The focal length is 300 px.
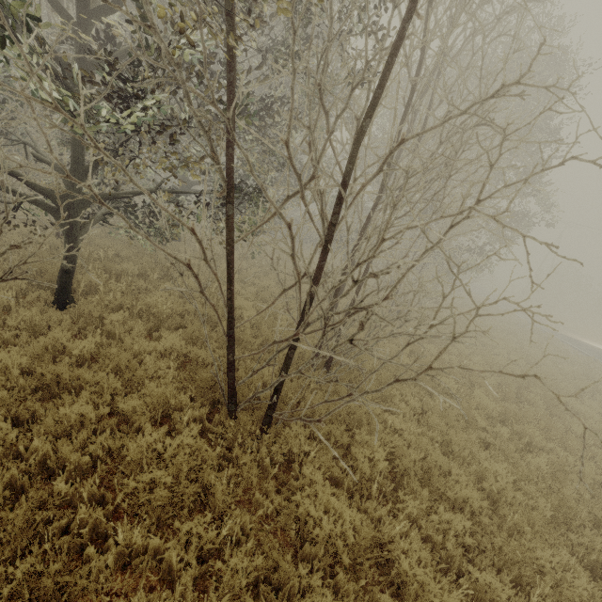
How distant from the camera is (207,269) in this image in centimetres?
1309

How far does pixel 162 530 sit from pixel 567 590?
5.55 m

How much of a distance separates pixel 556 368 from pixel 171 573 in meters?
17.5

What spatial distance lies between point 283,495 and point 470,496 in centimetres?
295

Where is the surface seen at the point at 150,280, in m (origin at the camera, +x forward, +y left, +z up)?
(9.37, 4.70, 0.63)

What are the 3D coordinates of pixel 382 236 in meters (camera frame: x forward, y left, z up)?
(3.31, -0.89, 0.71)

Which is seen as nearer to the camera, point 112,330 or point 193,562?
point 193,562

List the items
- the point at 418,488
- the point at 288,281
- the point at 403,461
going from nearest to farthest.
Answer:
the point at 418,488 < the point at 403,461 < the point at 288,281

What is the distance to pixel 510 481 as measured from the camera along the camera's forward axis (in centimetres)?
511

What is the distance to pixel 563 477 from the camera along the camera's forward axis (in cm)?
608

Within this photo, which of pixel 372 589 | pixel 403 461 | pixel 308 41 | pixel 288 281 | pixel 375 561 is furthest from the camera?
pixel 288 281

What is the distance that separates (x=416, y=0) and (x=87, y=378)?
6.42 meters

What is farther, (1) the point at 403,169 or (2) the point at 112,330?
(2) the point at 112,330

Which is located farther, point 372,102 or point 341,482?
point 341,482

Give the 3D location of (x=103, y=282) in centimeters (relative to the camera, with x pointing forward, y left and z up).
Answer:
(764, 500, 47)

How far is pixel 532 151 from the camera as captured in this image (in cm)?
1380

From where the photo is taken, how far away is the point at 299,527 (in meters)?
4.13

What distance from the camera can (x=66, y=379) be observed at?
187 inches

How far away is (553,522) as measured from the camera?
5.21 meters

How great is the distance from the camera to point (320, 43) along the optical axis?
10.6 metres

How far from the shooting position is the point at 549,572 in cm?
436

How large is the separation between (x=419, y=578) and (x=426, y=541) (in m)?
1.16

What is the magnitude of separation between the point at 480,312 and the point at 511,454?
17.7 meters
